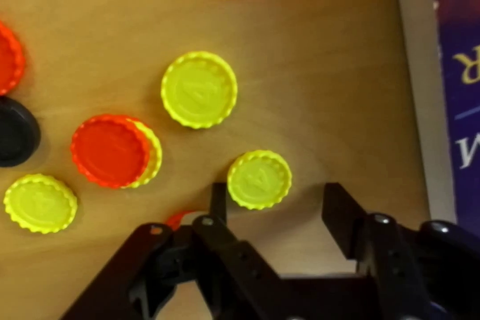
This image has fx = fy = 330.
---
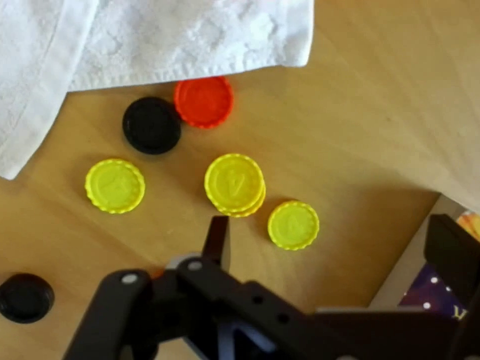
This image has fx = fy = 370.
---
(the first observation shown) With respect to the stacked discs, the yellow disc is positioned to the right in the frame.
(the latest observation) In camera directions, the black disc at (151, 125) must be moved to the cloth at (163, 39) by 1.2cm right, 3.9cm up and 1.8cm back.
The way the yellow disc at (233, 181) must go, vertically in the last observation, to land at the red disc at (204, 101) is up.
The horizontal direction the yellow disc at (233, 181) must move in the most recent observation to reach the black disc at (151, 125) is left.
